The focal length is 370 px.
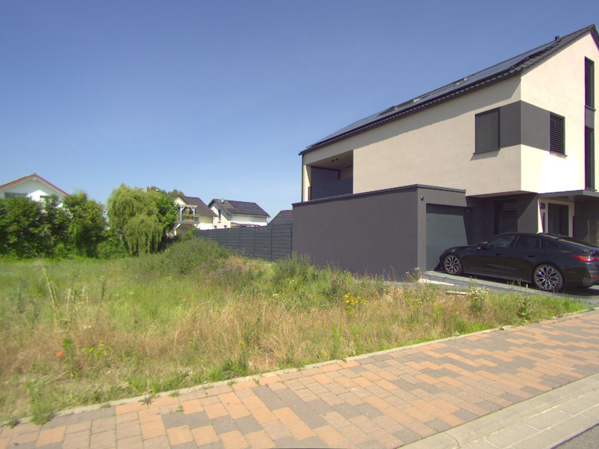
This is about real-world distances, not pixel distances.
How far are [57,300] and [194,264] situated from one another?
7.87 m

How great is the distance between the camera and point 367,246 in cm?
1398

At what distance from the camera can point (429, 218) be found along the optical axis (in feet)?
41.6

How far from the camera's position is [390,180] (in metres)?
16.4

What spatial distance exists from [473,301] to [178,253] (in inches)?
911

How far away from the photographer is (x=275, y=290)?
540 inches

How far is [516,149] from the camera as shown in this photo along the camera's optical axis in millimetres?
11597

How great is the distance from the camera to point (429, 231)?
41.3ft

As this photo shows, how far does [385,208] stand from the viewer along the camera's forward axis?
13.1 meters

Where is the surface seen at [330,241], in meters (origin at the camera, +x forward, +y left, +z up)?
(16.06, -1.34, -0.72)

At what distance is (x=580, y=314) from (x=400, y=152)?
1051cm

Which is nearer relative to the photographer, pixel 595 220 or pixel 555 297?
pixel 555 297

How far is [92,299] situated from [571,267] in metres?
16.2

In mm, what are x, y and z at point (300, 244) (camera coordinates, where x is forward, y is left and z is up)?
(18147, -41, -954)

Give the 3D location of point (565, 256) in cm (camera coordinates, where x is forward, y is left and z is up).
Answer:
(870, -640, -75)

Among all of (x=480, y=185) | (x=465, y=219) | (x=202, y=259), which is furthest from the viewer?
(x=202, y=259)

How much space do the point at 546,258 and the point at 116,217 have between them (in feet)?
116

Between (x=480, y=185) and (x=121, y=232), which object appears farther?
(x=121, y=232)

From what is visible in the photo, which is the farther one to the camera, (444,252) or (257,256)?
(257,256)

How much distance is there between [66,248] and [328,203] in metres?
28.5

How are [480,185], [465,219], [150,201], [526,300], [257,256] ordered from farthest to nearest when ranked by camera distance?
[150,201] → [257,256] → [465,219] → [480,185] → [526,300]

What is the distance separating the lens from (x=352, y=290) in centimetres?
1160

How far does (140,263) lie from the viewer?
26005 millimetres
